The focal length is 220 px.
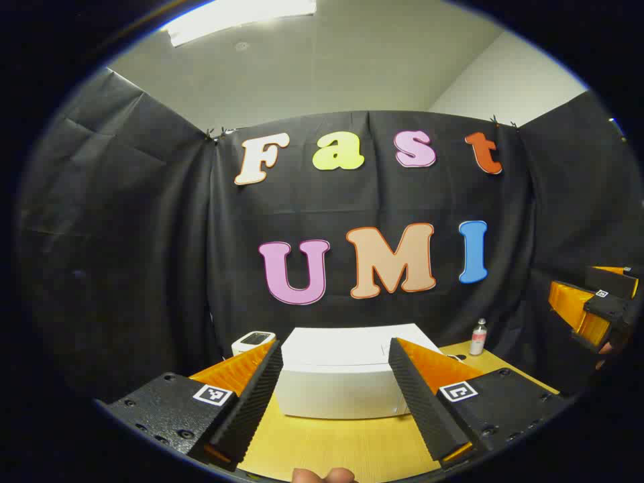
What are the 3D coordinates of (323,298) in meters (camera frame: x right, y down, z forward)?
(0.002, 0.248, 0.792)

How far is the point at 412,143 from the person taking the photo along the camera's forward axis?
79.7 cm

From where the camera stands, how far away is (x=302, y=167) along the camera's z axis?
33.83 inches

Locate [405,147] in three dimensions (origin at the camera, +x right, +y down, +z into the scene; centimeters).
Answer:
(35.5, -46.4, 79.9)

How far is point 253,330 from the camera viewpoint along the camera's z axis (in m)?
0.82

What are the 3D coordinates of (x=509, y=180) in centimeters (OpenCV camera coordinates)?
(91.2, -35.4, 70.9)

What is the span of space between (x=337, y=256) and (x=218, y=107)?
1219 millimetres

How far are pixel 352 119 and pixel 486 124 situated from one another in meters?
0.78

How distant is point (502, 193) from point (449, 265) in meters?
0.50

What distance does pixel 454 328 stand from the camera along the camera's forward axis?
709mm

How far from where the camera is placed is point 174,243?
71.6 centimetres

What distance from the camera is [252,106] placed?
976 mm

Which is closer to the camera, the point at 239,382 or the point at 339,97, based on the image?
the point at 239,382

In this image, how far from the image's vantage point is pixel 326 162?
2.833ft

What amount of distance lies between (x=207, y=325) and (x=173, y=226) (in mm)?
516

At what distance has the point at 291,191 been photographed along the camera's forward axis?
0.86 metres

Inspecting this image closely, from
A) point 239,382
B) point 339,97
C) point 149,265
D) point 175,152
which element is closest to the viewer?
point 239,382

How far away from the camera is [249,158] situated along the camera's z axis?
2.918ft

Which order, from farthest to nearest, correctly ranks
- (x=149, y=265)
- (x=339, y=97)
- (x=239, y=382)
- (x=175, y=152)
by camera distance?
1. (x=339, y=97)
2. (x=175, y=152)
3. (x=149, y=265)
4. (x=239, y=382)

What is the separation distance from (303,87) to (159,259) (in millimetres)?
1270

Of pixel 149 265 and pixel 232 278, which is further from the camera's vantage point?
pixel 232 278

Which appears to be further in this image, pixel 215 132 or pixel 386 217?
pixel 215 132

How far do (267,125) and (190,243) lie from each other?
733 millimetres
